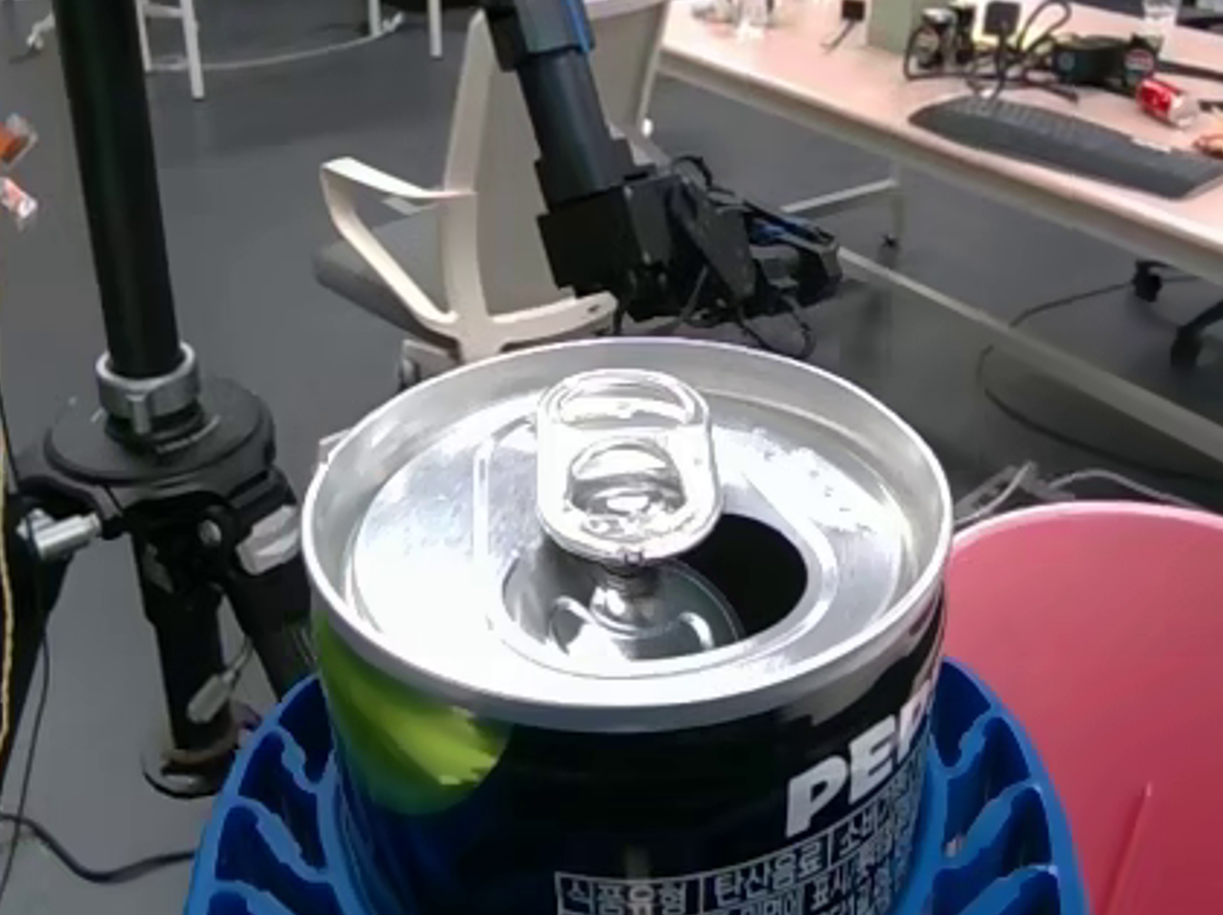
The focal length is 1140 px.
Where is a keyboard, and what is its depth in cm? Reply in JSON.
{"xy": [1024, 132], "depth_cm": 164.1}
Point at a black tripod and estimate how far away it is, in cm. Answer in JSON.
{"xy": [201, 495], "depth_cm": 51.5}
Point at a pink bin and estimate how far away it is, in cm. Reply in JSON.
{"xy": [1192, 721], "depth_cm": 34.8}
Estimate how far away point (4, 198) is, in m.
0.429
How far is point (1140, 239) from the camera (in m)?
1.451
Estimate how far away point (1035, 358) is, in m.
2.627
